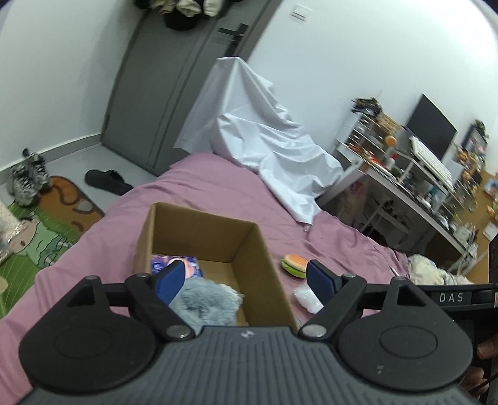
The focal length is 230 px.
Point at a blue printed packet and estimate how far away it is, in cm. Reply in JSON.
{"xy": [191, 265], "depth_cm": 30.8}
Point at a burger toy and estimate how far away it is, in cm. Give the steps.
Location: (294, 265)
Opposite edges: (291, 275), (296, 254)
Span in pixels = √((296 − 291)² + (275 − 254)²) = 22 px
Physical span ≈ 4.1 cm
Distance = focal length × physical span ÷ span in pixels = 230 × 4.1 ÷ 22 = 42.9 cm
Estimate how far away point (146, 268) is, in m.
0.20
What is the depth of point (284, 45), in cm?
96.6
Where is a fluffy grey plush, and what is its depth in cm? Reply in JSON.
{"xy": [205, 301], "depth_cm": 23.2}
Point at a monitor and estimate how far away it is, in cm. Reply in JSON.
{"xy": [429, 130], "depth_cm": 93.5}
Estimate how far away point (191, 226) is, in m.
0.32
